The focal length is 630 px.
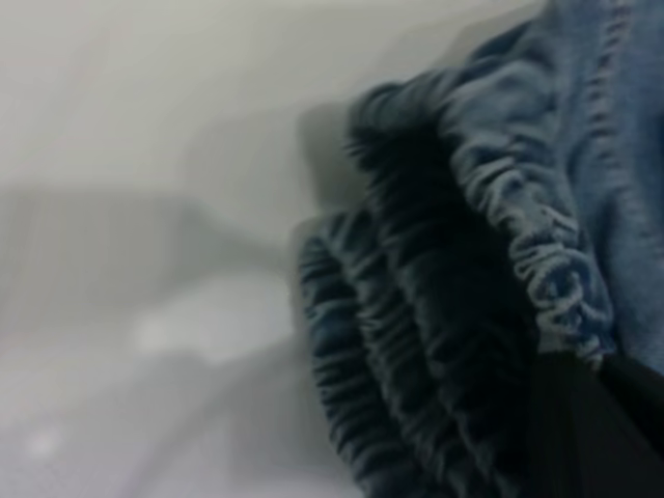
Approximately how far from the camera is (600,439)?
0.094 metres

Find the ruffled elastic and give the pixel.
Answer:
[457,310]

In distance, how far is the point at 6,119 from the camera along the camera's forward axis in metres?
0.167

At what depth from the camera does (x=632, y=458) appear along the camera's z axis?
0.090m

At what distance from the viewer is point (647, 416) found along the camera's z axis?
99 millimetres

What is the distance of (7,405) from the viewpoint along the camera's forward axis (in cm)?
16.2

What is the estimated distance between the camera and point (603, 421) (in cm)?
9.9

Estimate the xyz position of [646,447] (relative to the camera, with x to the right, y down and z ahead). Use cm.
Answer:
(4.4, 2.7, 9.2)

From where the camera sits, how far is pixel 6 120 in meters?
0.167

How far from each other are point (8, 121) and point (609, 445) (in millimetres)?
159

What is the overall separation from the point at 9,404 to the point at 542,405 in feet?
0.428

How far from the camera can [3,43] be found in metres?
0.168

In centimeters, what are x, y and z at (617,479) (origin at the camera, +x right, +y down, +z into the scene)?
(3.6, 2.9, 8.3)
